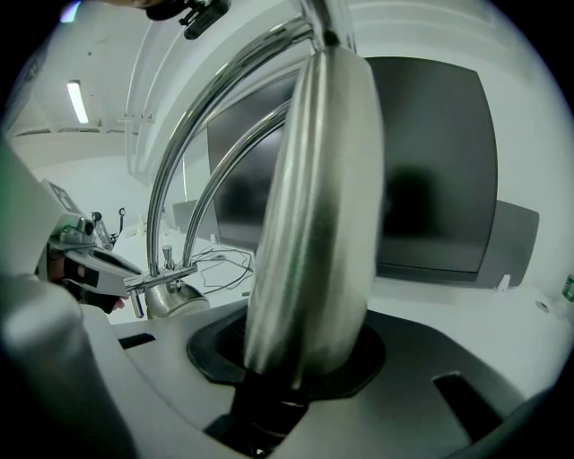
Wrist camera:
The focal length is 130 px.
### From the camera's point of view, is pixel [408, 255] more than 6.7 centimetres away? Return a boolean.
True

### Is it pixel [250, 113] or pixel [222, 219] that's farther from the camera?
Pixel [222, 219].

### How far do you reckon pixel [222, 219] is from pixel [250, 113] (centimetres)?
Approximately 27.0 centimetres.

### which one closer to camera, pixel [215, 203] or pixel [182, 177]?
Pixel [215, 203].

### For this image, determine the depth of pixel [231, 230]. Use centimetres.
Approximately 34.9 centimetres.

